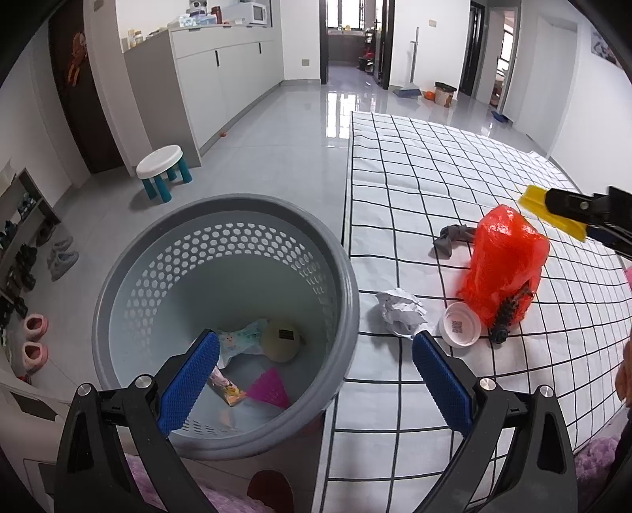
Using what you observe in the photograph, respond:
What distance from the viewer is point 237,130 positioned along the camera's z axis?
1470 mm

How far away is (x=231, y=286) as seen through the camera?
1.152ft

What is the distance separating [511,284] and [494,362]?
0.233 feet

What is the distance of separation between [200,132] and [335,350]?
1437mm

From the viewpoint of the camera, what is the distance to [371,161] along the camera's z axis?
1.105ft

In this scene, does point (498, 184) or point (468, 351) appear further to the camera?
point (498, 184)

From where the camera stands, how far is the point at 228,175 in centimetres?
111.3

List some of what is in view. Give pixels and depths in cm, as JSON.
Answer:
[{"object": "grey perforated basket", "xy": [348, 276], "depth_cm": 19.2}, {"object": "crumpled paper", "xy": [401, 312], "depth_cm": 16.9}, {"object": "small white cap", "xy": [461, 330], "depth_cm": 18.1}, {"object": "red plastic bag", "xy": [504, 264], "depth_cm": 15.2}]

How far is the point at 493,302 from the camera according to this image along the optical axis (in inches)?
6.50

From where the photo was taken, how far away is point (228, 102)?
52.27 inches

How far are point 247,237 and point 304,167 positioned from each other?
960 millimetres

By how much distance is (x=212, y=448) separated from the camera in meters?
0.11

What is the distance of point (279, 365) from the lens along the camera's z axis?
377mm

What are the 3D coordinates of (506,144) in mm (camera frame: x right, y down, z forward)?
(1920, -1215, 1655)

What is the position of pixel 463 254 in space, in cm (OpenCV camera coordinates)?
(16.1, -1.1, 23.3)

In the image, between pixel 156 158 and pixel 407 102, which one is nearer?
pixel 156 158

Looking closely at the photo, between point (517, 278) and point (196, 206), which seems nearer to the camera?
point (517, 278)

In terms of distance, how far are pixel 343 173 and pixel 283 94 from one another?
5.524 ft
